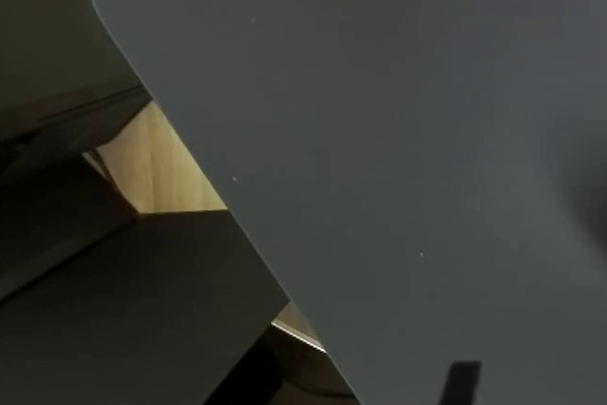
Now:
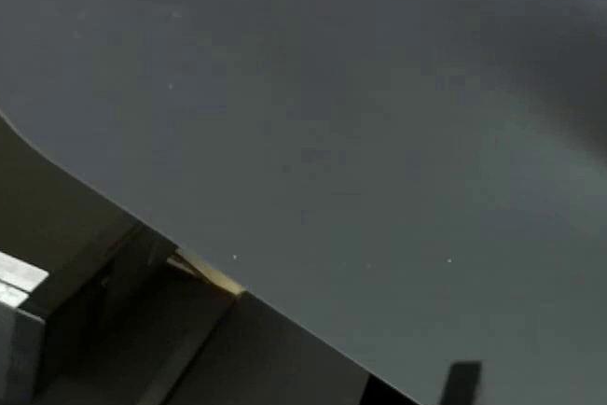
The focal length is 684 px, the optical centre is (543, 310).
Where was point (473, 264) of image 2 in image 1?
[438, 265]
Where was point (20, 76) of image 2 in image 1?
out of view
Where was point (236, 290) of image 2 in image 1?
[145, 210]
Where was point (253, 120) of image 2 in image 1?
[309, 76]
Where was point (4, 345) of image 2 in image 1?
out of view
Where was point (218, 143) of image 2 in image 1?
[270, 81]
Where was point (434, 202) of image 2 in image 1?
[430, 203]
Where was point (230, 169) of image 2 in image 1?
[269, 105]
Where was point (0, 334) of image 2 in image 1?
out of view
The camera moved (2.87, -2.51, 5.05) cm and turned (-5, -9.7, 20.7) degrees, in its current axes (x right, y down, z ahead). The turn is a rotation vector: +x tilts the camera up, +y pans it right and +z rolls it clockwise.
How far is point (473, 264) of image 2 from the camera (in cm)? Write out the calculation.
Match in image 1: (438, 265)
Lens distortion: small
Corrected for the turn = (438, 265) rotated by (5, 9.7, -20.7) degrees = (532, 226)
Parallax in x = 532 - 473 = 59 px
Pixels from centre = 532 - 543 = -11 px
Depth = (focal length × move right - pixels from centre × move ahead) / parallax = (684 × 2.87 - (-11) × 5.05) / 59 = (1963.08 - (-55.55)) / 59 = 2018.63 / 59 = 34.2 cm
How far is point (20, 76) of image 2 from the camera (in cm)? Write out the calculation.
Match in image 1: out of view, so can't triangulate
Depth by eye ≈ 29.5 cm
